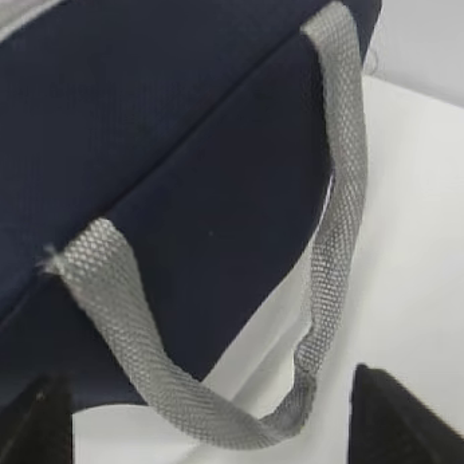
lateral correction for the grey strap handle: Left
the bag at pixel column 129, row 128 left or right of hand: Left
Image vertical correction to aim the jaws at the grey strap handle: Up
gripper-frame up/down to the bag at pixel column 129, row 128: Up: 4.0 cm
